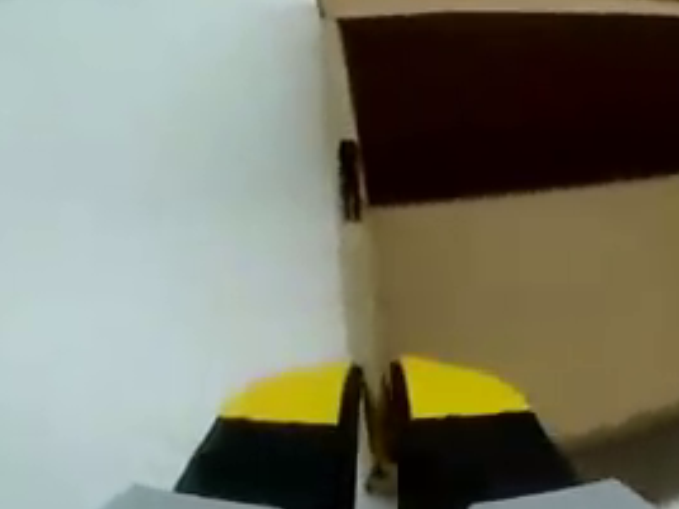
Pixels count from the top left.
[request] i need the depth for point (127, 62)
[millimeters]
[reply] I'd say 304 millimeters.
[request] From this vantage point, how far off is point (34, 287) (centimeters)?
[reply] Somewhere near 22.5 centimeters.
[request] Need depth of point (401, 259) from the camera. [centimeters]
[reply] I'd say 23.0 centimeters.
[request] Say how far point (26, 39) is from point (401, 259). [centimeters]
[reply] About 31.2 centimeters apart.
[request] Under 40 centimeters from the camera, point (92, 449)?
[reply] yep
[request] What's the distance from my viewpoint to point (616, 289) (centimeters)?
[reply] Depth: 21.7 centimeters.
